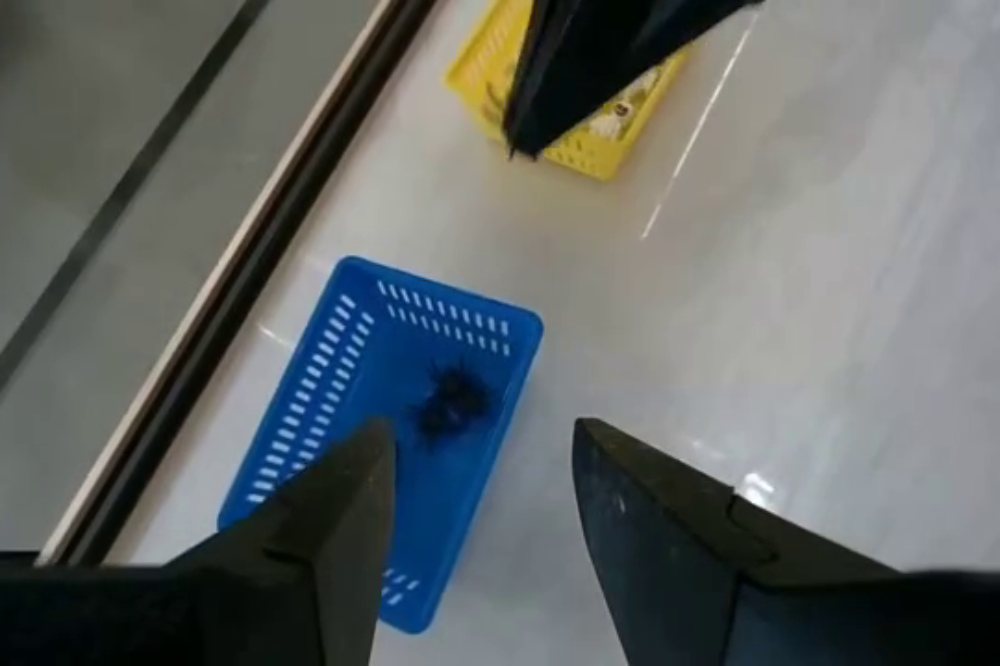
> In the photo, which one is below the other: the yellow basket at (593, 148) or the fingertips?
In the photo, the fingertips are below the yellow basket at (593, 148).
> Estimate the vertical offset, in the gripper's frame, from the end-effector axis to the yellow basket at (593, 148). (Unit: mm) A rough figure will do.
The end-effector-frame vertical offset from the gripper line to the yellow basket comes out to 41 mm up.
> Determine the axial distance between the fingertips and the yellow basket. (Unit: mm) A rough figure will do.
For the fingertips to be even with the yellow basket, the arm must advance 243 mm.
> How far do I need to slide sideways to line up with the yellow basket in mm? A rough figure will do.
The sideways correction needed to align the end effector with the yellow basket is 77 mm to the right.
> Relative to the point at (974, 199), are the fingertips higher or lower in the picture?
In the picture, the fingertips appear lower than the point at (974, 199).
